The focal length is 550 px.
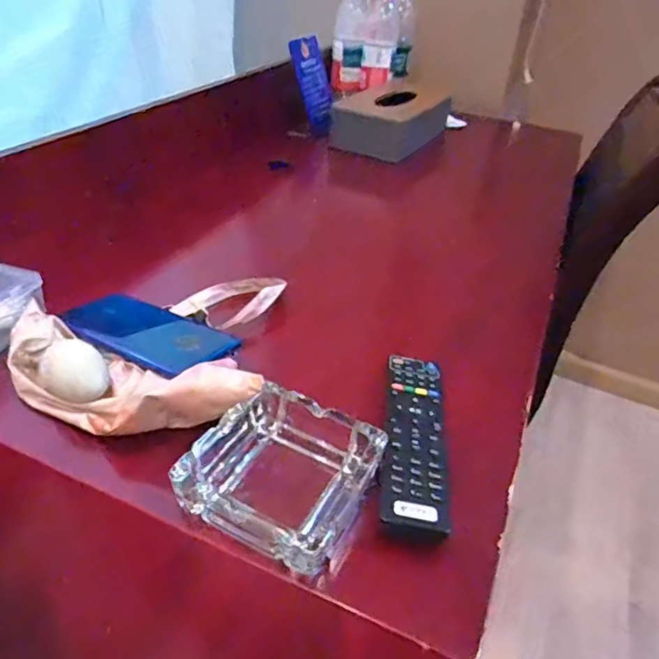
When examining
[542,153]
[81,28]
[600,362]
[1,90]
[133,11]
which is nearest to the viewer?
[1,90]

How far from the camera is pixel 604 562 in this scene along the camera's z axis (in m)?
1.156

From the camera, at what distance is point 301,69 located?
90.2 centimetres

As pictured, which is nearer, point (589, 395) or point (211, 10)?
point (211, 10)

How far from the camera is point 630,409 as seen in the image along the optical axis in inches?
62.17

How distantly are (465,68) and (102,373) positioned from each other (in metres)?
1.071

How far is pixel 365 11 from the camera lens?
40.06 inches

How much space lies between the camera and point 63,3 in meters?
0.787

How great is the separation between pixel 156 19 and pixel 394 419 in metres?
0.893

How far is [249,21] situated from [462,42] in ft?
1.851

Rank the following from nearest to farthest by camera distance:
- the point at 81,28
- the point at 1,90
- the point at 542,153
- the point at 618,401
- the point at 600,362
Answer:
the point at 1,90 < the point at 81,28 < the point at 542,153 < the point at 618,401 < the point at 600,362

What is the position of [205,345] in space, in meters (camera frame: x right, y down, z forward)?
(-0.097, 0.012, 0.428)

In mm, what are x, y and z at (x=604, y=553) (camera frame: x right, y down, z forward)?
(588, 479, 1166)

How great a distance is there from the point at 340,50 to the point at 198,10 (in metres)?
0.269

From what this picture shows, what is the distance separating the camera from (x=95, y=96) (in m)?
0.877

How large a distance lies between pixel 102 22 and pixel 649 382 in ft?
5.708

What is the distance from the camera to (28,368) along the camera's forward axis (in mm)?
405

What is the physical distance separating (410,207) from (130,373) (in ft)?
2.694

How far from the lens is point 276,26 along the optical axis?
4.519 ft

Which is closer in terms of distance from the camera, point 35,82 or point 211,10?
point 35,82

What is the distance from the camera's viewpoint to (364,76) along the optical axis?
1030mm

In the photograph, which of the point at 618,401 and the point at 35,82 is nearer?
the point at 35,82

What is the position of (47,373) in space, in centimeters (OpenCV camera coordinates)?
(-19.8, 3.1, 38.3)
